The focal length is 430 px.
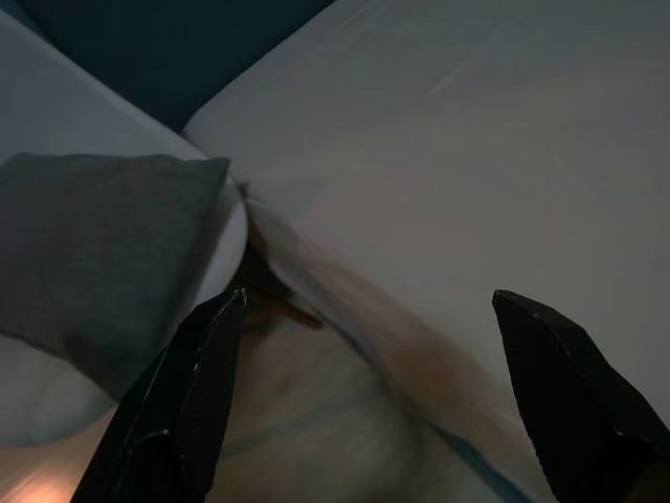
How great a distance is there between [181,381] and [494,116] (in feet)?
1.521

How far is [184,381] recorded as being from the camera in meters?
0.073

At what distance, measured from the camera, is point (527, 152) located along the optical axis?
0.413 metres

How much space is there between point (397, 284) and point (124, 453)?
0.327 m

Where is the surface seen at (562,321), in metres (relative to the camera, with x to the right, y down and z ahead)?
(0.047, 0.016, 0.088)

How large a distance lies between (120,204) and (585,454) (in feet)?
1.715

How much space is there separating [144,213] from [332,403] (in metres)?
0.521

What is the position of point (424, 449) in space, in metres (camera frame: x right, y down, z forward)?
(0.159, 0.369, 0.772)

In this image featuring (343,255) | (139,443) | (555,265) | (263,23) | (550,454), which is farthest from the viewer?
(263,23)

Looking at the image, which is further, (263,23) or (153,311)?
(263,23)

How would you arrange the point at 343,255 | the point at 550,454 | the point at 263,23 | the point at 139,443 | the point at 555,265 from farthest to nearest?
1. the point at 263,23
2. the point at 343,255
3. the point at 555,265
4. the point at 550,454
5. the point at 139,443

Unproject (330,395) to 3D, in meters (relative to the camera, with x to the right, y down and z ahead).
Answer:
(-0.013, 0.291, 0.829)

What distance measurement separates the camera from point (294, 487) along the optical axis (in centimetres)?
78.2

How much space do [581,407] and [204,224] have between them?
1.635 feet

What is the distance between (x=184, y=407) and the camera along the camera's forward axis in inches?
2.76

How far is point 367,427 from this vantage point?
2.618ft

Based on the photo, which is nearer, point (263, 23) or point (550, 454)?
point (550, 454)

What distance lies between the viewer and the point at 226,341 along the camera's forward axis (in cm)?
9.4

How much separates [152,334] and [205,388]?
42.5cm

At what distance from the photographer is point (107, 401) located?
518mm

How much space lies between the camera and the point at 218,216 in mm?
550

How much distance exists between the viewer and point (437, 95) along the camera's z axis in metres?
0.517

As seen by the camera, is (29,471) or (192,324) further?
(29,471)
